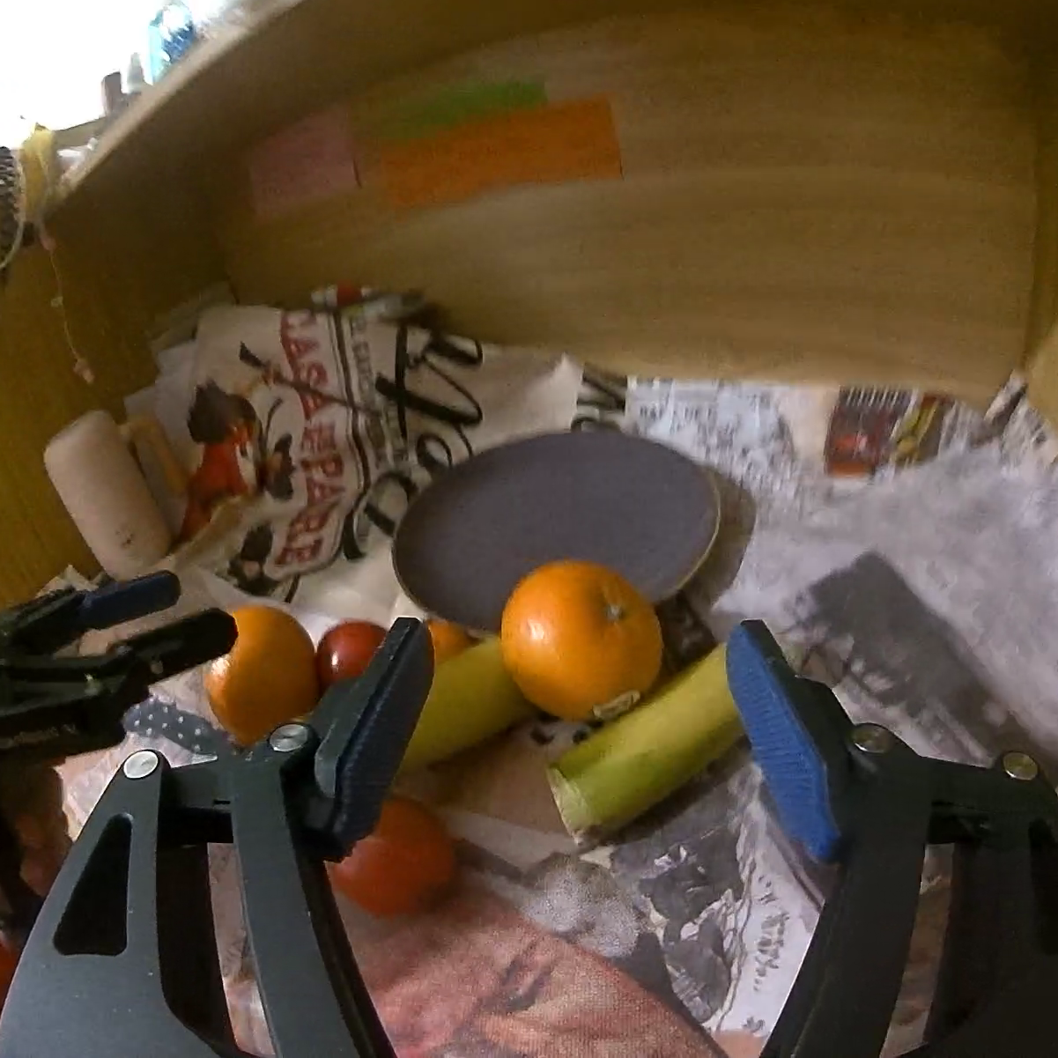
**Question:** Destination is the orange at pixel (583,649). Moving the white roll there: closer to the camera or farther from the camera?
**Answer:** Closer

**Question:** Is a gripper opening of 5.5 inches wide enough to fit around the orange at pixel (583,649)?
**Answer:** Yes

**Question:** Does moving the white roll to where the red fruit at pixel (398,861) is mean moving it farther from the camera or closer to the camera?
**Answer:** Closer

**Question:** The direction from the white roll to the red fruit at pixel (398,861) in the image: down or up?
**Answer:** Down

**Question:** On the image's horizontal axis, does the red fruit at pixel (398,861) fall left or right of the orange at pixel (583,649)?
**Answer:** Left

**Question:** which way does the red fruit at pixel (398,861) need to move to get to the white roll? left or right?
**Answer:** Left

